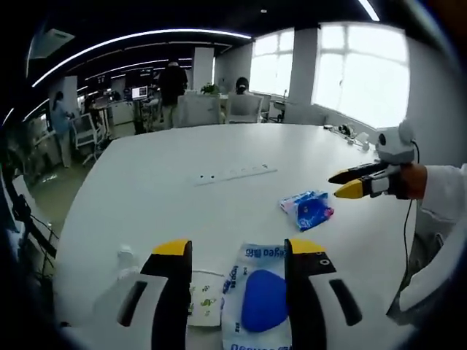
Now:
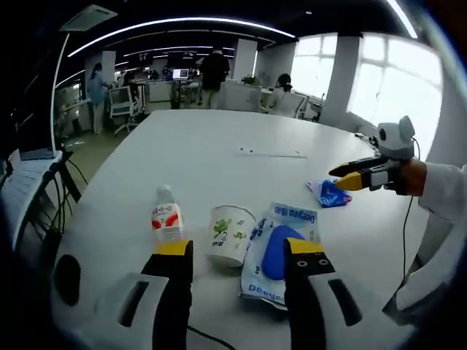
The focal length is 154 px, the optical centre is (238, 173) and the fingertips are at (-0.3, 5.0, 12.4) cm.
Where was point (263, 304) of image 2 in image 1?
out of view
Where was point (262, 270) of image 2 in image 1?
[243, 327]
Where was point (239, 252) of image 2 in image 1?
[211, 318]
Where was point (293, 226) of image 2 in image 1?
[271, 268]
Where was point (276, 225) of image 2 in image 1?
[250, 271]
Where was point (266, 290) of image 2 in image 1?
[251, 346]
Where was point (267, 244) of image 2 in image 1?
[244, 296]
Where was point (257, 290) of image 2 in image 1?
[240, 348]
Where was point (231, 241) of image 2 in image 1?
[200, 310]
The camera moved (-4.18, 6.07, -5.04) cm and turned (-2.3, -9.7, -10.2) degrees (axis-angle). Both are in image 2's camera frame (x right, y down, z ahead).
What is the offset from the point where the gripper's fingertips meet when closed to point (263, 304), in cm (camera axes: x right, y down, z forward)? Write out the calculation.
Match in image 1: out of view, so can't triangulate
Depth ≈ 16.1 cm
Right of the camera ≈ 3.7 cm
Down from the camera ≈ 19.0 cm
From the fingertips = (right, down, depth) - fingertips = (3.7, 19.0, 16.1) - (-0.3, 5.0, 12.4) = (4.0, 14.0, 3.7) cm
Would closing now pinch that exact spot? no
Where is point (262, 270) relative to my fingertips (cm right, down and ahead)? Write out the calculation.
Match in image 1: (243, 327)
Lens distortion: too large to triangulate
Depth ≈ 18.6 cm
Right of the camera ≈ 3.4 cm
Down from the camera ≈ 13.8 cm
From the fingertips = (right, down, depth) - fingertips = (3.4, 13.8, 18.6) - (-0.3, 5.0, 12.4) = (3.7, 8.8, 6.2) cm
Would closing now pinch that exact spot? no
